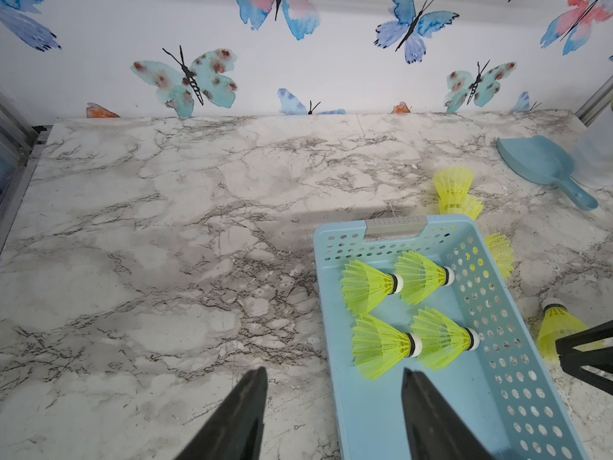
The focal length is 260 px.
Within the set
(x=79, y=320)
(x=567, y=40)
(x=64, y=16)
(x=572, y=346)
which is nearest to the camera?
(x=572, y=346)

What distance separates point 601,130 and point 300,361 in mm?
631

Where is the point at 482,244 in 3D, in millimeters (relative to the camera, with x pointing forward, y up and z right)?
(292, -17, 214)

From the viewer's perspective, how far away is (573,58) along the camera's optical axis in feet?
1.620

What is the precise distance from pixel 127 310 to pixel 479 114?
730 mm

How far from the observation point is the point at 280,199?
410mm

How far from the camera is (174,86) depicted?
1.473ft

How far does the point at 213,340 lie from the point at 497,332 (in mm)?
330

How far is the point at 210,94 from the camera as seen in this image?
46.6 cm

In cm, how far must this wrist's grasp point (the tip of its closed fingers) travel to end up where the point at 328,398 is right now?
22.6

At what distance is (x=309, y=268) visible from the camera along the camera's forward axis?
358 millimetres

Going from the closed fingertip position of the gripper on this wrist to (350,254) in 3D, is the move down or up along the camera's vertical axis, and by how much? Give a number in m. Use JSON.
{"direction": "up", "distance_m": 0.022}

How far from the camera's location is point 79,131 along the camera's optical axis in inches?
17.82

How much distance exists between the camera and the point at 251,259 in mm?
359

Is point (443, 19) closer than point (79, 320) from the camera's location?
No

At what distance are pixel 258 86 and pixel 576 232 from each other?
613 millimetres

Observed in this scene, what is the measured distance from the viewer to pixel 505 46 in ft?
1.508

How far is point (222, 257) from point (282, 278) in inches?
3.37

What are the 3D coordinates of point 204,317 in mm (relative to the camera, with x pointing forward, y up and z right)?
(320, -98, -120)

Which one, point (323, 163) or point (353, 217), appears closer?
point (353, 217)

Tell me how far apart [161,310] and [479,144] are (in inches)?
24.37

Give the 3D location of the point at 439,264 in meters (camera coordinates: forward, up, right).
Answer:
(0.358, -0.047, 0.195)

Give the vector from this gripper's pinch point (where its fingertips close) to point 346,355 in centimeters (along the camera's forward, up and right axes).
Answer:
(20.7, -8.8, 3.9)

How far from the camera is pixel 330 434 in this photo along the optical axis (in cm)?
26.7

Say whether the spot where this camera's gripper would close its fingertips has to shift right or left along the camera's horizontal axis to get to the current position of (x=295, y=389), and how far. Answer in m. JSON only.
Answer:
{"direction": "left", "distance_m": 0.021}

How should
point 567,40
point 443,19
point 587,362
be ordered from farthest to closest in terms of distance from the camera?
point 567,40 > point 443,19 > point 587,362

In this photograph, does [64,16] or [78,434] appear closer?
[78,434]
